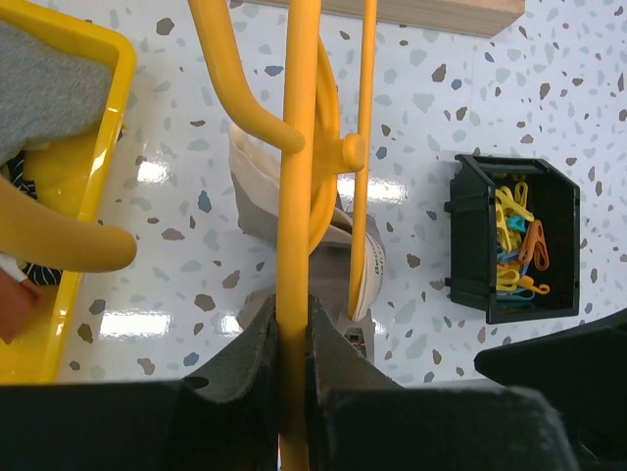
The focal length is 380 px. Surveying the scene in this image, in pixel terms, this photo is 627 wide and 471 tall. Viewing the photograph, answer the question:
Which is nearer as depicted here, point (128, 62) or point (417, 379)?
point (128, 62)

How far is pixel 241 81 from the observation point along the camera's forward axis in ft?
0.255

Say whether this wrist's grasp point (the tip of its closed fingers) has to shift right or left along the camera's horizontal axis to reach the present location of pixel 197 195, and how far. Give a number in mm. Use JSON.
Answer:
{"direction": "left", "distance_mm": 112}

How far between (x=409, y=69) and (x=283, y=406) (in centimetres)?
42.5

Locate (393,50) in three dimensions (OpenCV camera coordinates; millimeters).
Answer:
(84, -214, 432)

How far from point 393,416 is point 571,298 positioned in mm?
466

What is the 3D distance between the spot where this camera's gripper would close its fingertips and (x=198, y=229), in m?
0.256

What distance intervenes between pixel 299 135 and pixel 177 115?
1.033ft

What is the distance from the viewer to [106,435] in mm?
31

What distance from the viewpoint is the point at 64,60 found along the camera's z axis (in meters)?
0.302

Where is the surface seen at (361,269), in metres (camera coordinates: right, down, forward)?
(0.021, 0.015, 0.191)

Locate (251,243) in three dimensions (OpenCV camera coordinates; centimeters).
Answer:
(-7.0, 0.5, 39.1)

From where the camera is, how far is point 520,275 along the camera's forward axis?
43.2cm

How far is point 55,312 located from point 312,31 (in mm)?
297

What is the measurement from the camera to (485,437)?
3.1 cm

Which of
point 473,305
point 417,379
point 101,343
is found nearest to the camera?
point 101,343

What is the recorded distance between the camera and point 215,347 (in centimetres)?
38.3

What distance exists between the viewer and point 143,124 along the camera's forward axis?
14.21 inches

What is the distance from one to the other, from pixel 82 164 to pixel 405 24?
0.370 metres

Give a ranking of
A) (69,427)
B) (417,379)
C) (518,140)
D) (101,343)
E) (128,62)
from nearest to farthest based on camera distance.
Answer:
(69,427), (128,62), (101,343), (417,379), (518,140)

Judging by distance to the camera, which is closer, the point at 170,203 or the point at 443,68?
the point at 170,203

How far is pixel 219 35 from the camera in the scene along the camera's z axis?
7.3 cm

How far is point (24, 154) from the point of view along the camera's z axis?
0.323 m

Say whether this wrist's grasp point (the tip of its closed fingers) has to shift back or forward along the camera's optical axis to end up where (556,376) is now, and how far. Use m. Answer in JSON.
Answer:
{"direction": "forward", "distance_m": 0.053}

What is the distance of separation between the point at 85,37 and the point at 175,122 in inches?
3.79

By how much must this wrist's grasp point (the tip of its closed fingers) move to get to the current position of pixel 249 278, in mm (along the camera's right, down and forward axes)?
(-64, 16, 243)
